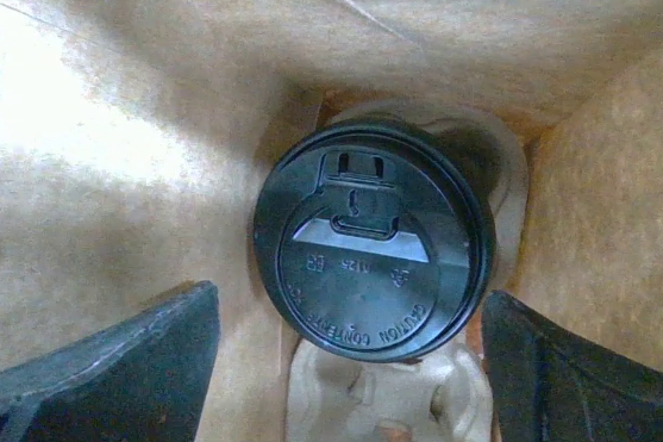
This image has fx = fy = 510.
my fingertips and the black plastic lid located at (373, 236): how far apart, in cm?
4.2
